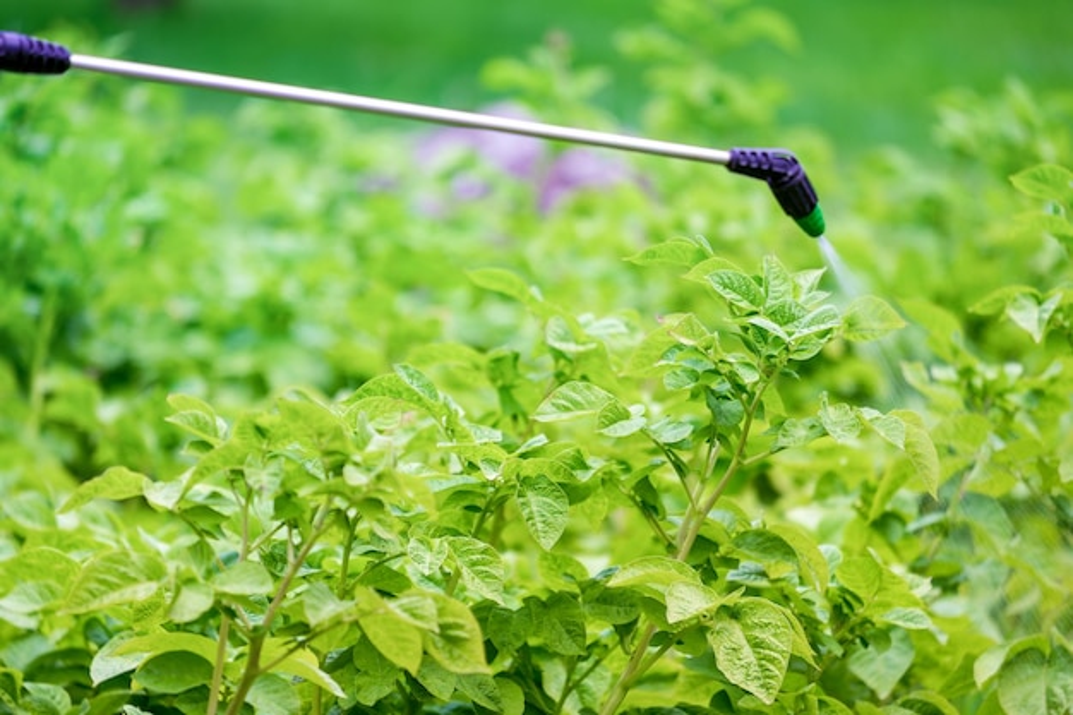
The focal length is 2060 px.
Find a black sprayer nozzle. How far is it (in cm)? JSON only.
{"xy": [782, 184], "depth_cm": 146.7}
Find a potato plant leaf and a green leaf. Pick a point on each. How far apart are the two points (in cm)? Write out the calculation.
Potato plant leaf: at (753, 647), depth ~ 124.8 cm
Green leaf: at (161, 647), depth ~ 123.6 cm
Offset across the image ~ 35.5 cm
Depth offset = 124.8 - 123.6 = 1.2 cm
Total distance = sqrt(offset across the image**2 + depth offset**2) = sqrt(35.5**2 + 1.2**2) = 35.5 cm
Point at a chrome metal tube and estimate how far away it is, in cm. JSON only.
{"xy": [400, 107], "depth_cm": 136.4}
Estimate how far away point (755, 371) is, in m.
1.270
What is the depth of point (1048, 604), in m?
1.563
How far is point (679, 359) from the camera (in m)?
1.305
